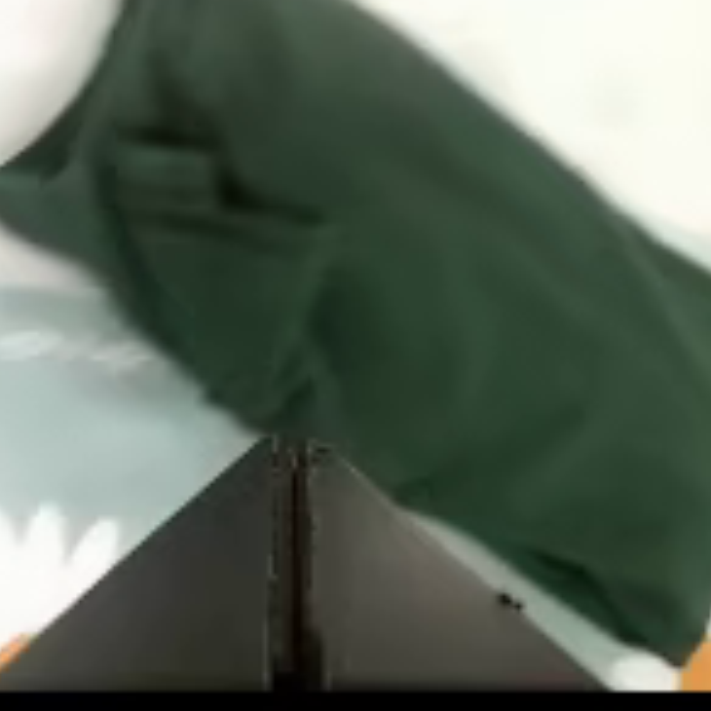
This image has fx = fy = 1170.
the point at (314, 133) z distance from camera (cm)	41.3
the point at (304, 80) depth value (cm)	41.0
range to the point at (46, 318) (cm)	38.9
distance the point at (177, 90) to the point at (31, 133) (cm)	5.2
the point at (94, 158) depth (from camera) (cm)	38.3
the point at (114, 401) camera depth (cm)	39.9
